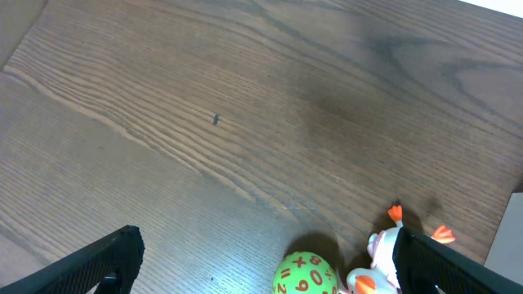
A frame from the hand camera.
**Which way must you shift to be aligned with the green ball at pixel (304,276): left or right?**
right

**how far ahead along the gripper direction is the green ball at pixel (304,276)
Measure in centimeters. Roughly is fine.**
10

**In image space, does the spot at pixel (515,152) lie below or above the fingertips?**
above

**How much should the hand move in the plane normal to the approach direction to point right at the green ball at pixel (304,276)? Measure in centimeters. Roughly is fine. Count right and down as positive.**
(4, 15)

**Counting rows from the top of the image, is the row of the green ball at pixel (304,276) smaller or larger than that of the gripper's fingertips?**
larger

